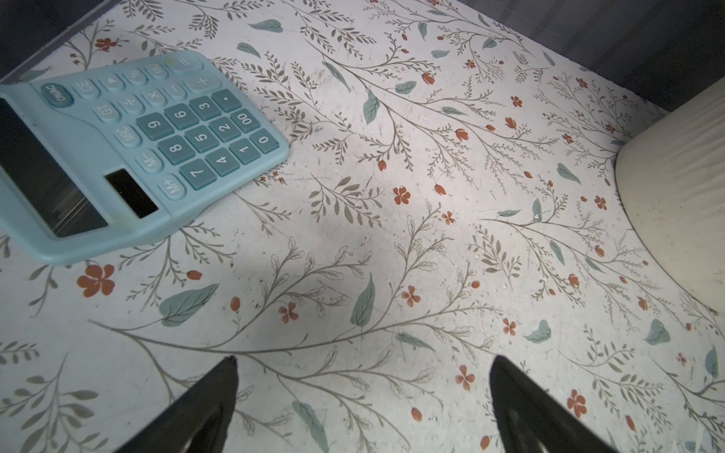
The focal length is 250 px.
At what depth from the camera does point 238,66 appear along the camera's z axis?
0.743ft

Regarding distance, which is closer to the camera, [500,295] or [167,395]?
[167,395]

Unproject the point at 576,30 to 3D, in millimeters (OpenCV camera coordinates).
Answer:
(320, -275, 382)

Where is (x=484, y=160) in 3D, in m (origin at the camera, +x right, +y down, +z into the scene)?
(0.123, -0.062, 0.258)

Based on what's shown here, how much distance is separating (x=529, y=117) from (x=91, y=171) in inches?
15.57

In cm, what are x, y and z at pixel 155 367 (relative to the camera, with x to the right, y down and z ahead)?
(-11.4, 7.2, 13.9)

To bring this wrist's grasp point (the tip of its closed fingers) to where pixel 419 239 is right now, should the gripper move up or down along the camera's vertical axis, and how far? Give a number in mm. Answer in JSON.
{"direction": "up", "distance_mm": 41}

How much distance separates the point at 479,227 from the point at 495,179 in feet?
0.190

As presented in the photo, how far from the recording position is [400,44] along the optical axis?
0.294m

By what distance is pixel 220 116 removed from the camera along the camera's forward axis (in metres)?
0.186

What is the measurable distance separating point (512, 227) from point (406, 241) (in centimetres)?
10.9

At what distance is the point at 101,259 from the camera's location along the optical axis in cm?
15.1

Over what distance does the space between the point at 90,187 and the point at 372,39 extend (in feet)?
0.912

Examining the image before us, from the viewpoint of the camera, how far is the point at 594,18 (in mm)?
366

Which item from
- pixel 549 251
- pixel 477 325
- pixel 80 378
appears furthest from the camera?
pixel 549 251

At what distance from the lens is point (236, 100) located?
0.195 metres

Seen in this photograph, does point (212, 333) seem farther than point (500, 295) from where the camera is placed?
No

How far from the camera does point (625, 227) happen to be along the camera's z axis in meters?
0.274

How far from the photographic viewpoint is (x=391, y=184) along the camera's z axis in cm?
22.0

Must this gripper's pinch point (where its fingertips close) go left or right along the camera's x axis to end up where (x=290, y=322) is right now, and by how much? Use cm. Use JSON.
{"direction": "left", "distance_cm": 4.6}

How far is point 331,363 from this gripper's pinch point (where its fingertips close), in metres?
0.075

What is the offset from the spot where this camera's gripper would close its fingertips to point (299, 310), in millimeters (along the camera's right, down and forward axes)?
(-41, 1, 73)

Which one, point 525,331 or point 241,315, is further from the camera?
point 525,331

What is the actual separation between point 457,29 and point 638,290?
13.50 inches

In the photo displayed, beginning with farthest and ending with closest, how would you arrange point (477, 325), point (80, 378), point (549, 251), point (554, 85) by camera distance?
point (554, 85) → point (549, 251) → point (477, 325) → point (80, 378)

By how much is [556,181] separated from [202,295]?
339 millimetres

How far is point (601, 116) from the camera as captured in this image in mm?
342
